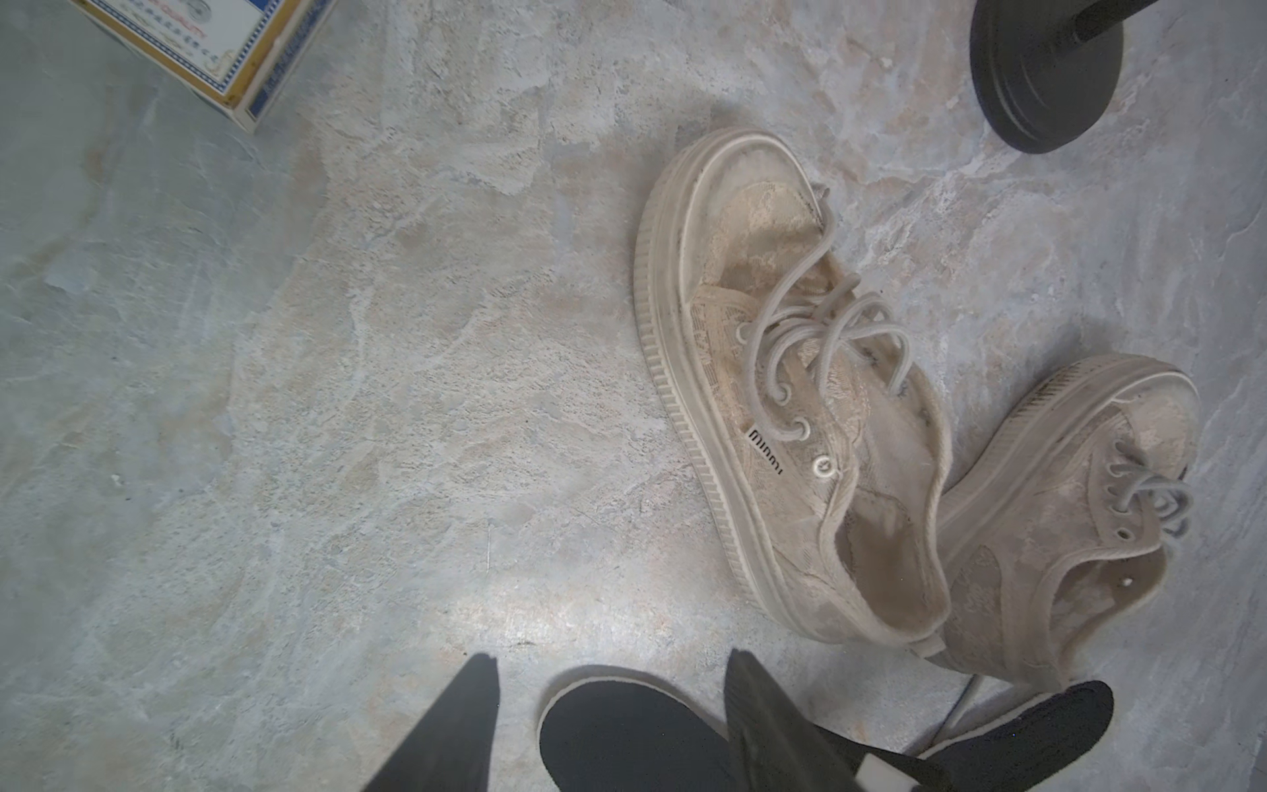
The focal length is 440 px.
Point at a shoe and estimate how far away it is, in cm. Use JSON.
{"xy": [807, 414], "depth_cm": 17.2}
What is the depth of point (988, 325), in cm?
29.6
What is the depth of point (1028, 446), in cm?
28.0
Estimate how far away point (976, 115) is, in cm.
27.8
